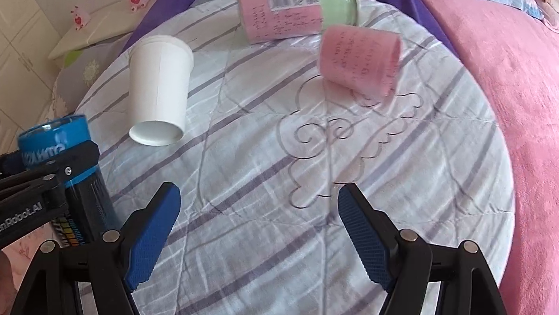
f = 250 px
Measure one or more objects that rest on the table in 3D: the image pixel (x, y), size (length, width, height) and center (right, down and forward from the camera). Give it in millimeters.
- pink cup: [366, 61]; [74, 47, 58]; [74, -78, 199] mm

